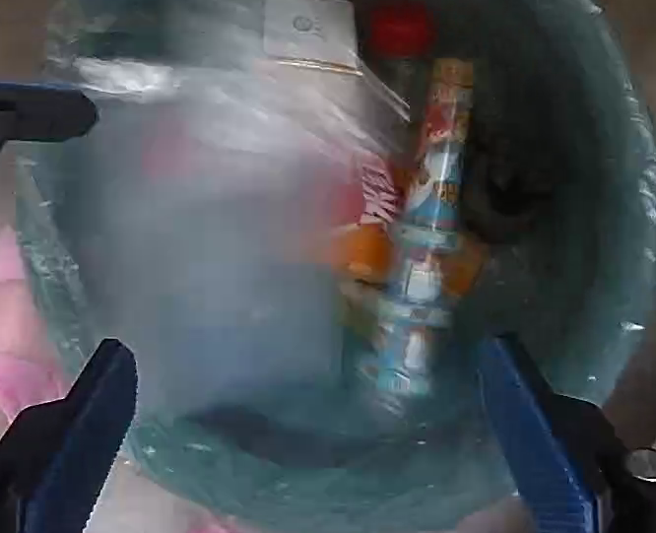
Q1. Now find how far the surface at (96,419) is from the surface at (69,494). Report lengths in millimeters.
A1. About 15 millimeters.

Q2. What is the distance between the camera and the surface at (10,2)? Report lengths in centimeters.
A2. About 55.4 centimeters.

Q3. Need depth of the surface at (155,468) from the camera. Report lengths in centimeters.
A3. About 22.9 centimeters.

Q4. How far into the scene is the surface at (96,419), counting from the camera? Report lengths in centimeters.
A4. About 9.1 centimeters.

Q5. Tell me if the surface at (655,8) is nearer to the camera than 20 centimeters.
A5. No.

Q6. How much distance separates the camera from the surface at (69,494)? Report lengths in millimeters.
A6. About 79 millimeters.

